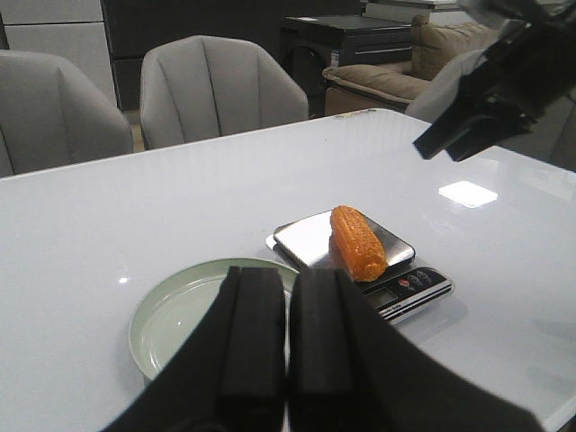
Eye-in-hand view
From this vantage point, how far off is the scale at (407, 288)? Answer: 49.5 centimetres or so.
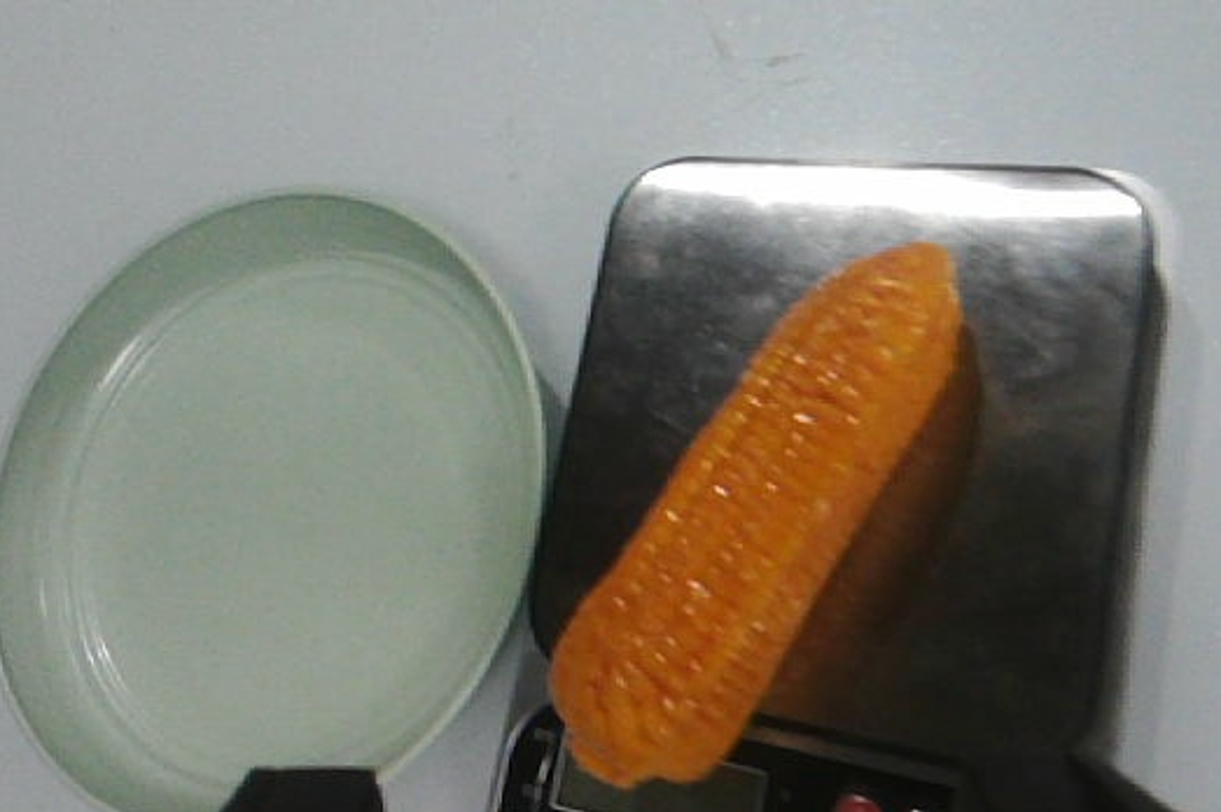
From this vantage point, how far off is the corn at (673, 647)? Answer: 23.6 centimetres or so.
